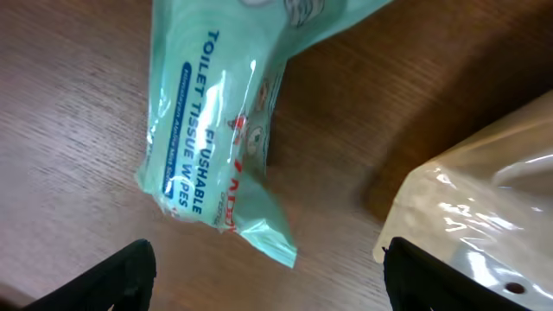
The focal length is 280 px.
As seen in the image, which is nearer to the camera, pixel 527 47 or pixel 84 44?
pixel 527 47

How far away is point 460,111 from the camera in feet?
0.392

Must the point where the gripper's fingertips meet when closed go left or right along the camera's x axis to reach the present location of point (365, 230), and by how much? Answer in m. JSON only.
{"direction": "right", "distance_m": 0.046}

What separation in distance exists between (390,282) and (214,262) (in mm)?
102

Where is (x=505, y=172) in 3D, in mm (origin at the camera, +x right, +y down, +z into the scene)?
(81, 6, 98)

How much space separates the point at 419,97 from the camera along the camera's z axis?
0.120m

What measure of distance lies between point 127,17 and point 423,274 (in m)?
0.154

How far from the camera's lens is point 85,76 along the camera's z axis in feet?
0.459

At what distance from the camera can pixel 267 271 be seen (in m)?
0.158

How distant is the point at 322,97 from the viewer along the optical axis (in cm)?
12.6

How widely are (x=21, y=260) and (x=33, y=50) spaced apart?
138 millimetres

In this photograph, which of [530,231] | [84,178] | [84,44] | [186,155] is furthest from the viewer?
[84,178]

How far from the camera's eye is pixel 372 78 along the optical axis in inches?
4.76

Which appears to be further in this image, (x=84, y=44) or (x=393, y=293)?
(x=84, y=44)

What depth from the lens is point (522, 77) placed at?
0.112m

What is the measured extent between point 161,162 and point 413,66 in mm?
107

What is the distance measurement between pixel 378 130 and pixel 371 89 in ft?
0.062

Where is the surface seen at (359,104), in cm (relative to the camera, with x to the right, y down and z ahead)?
(3.7, -2.3, 12.5)

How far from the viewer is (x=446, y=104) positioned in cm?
11.9

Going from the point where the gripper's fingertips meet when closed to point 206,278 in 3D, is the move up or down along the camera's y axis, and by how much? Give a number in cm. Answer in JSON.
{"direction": "down", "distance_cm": 3.9}

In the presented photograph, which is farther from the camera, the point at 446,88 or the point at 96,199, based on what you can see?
the point at 96,199

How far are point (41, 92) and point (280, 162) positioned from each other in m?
0.132

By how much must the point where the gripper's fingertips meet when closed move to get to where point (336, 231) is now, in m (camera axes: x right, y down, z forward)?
(0.032, 0.005, 0.049)

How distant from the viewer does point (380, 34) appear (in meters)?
0.115

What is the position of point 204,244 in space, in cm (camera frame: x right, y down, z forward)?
(-4.1, 5.0, 15.9)

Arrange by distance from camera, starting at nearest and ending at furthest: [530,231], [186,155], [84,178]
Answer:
1. [186,155]
2. [530,231]
3. [84,178]

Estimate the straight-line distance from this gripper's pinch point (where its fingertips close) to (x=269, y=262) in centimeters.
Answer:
6.6
